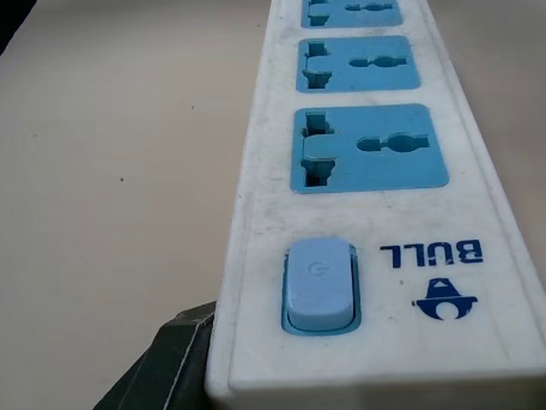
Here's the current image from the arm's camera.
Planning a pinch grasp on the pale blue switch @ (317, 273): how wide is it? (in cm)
Around 1.0 centimetres.
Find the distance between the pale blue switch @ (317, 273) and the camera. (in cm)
Around 7.4 centimetres.
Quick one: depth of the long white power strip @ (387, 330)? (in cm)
Around 7.1 centimetres.
